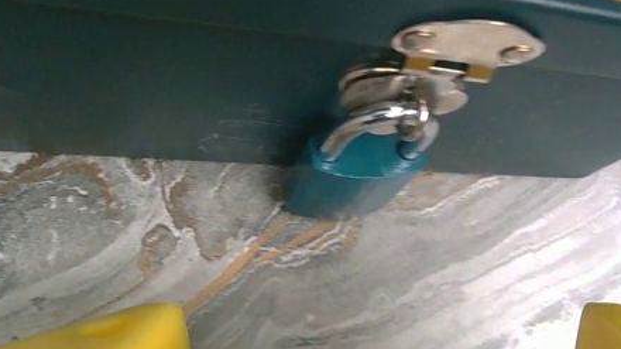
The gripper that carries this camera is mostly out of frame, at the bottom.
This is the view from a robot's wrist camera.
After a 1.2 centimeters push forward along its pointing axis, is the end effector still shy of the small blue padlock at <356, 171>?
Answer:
yes
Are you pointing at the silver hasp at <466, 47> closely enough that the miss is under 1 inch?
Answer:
no
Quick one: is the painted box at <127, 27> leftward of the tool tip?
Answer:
yes
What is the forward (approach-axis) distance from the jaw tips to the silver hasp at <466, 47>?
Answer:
0.7 centimeters
